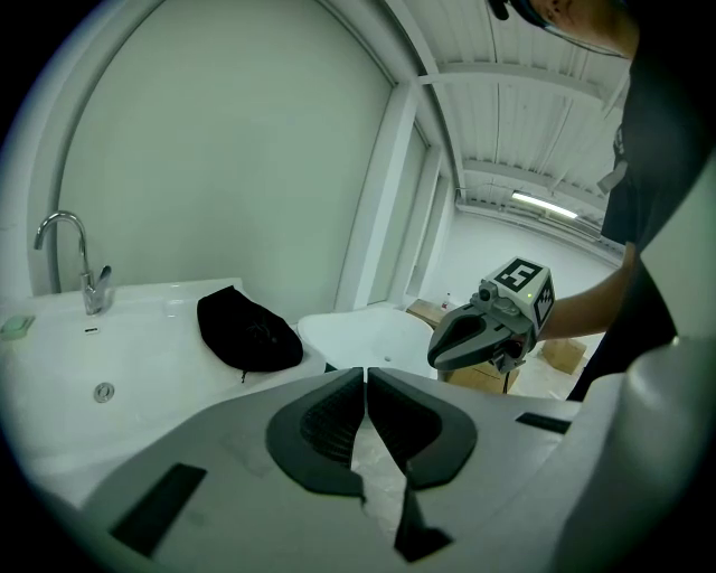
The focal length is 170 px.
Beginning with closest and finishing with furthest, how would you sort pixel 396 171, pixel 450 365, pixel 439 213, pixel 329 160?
pixel 450 365
pixel 329 160
pixel 396 171
pixel 439 213

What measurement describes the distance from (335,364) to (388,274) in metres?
1.596

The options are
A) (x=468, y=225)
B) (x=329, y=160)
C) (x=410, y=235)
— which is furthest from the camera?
(x=468, y=225)

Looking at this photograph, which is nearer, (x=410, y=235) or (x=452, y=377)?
(x=452, y=377)

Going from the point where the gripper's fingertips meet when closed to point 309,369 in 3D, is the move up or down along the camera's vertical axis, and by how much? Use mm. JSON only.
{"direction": "down", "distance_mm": 116}

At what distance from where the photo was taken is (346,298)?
131.9 cm

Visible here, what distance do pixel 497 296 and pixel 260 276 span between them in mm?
921

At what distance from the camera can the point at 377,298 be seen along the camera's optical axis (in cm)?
195.4

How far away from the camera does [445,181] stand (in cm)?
244.3

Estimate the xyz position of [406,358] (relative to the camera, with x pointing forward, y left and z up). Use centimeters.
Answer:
(140.0, -41.2, -65.0)

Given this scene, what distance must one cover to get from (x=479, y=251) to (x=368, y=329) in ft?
11.628

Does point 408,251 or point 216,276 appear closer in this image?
point 216,276

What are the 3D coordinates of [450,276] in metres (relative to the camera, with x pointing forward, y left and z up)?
(3.717, -2.131, 0.201)

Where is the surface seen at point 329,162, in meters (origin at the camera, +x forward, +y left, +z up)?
(0.870, 0.183, 0.733)

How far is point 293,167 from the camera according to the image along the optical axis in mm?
719

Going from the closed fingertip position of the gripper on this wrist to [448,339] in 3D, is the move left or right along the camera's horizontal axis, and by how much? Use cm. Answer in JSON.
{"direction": "right", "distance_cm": 10.6}

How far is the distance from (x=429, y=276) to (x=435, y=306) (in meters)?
1.192

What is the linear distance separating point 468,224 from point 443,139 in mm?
2368

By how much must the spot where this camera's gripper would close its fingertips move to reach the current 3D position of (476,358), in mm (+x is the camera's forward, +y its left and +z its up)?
(60, -130, -34)

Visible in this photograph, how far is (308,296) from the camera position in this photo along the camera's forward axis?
3.638ft

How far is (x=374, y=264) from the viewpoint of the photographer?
1.334 metres

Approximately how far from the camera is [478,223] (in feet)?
10.989

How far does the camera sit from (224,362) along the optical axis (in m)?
0.269

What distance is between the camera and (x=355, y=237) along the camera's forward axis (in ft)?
4.062

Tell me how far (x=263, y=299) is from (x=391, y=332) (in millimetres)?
1105

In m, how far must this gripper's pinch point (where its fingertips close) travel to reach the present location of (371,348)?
1.476

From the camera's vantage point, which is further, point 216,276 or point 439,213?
point 439,213
